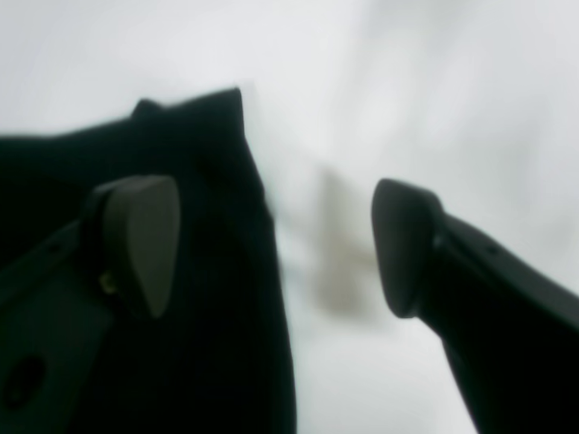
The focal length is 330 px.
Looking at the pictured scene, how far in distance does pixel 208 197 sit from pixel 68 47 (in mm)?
162

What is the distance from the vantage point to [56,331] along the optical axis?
0.06 metres

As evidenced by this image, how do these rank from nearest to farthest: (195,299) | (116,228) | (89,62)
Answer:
1. (116,228)
2. (195,299)
3. (89,62)

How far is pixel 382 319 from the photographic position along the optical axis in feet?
0.58

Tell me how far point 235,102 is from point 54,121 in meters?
0.12

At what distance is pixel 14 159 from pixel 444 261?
20.7 centimetres

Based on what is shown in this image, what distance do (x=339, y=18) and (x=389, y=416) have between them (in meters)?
0.22

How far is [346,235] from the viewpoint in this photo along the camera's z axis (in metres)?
0.18

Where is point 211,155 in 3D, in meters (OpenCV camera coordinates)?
(-0.038, -0.030, 0.161)

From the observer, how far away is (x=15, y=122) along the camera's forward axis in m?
0.21

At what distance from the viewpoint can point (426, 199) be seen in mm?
79

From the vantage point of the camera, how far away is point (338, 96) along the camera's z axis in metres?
0.19

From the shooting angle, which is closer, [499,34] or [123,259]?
[123,259]

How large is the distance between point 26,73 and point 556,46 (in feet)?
1.05

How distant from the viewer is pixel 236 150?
176 mm

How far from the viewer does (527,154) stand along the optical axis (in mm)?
175

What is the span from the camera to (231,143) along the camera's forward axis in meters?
0.18

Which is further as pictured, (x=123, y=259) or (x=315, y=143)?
(x=315, y=143)

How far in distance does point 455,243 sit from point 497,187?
0.421 feet

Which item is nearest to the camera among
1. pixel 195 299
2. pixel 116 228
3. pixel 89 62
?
pixel 116 228

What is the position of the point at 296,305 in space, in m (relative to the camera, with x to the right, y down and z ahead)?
(0.003, 0.049, 0.183)

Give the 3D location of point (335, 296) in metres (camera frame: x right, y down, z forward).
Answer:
(0.024, 0.044, 0.182)

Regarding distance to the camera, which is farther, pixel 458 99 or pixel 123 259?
pixel 458 99
